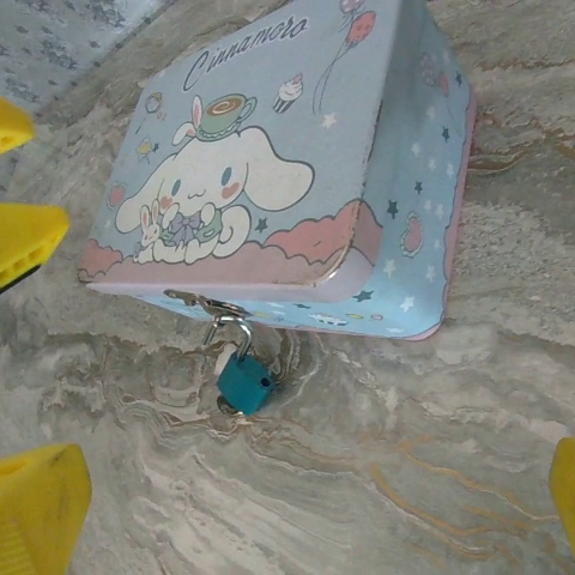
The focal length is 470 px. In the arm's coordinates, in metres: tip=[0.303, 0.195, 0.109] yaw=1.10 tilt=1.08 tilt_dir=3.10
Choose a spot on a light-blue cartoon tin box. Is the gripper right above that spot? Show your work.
Light-blue cartoon tin box: at (285, 186)
Spot straight below the gripper: (491, 491)
Gap right in the image ≈ -0.023 m
Gap up in the image ≈ 0.094 m
Image right, in the arm's axes = (cos(yaw), sin(yaw)) = (cos(1.10), sin(1.10)) = (0.454, 0.891)
Image up, in the arm's axes = (-sin(yaw), cos(yaw)) = (-0.891, 0.454)
Move = gap right · image right + gap up · image up = -0.023 · (0.454, 0.891) + 0.094 · (-0.891, 0.454) = (-0.094, 0.022) m
Goal = tip + move = (0.303, 0.195) + (-0.094, 0.022) = (0.209, 0.217) m
Length of the move = √((-0.094)² + 0.022²) = 0.097 m
Lined up (within 0.02 m)? 0.097 ≥ 0.02, so no
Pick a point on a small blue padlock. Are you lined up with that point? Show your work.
Small blue padlock: at (246, 382)
Spot straight below the gripper: (491, 491)
Gap right in the image ≈ -0.096 m
Gap up in the image ≈ 0.052 m
Image right, in the arm's axes = (cos(yaw), sin(yaw)) = (cos(1.10), sin(1.10)) = (0.454, 0.891)
Image up, in the arm's axes = (-sin(yaw), cos(yaw)) = (-0.891, 0.454)
Move = gap right · image right + gap up · image up = -0.096 · (0.454, 0.891) + 0.052 · (-0.891, 0.454) = (-0.090, -0.062) m
Goal = tip + move = (0.303, 0.195) + (-0.090, -0.062) = (0.213, 0.133) m
Length of the move = √((-0.090)² + (-0.062)²) = 0.109 m
Lined up (within 0.02 m)? 0.109 ≥ 0.02, so no
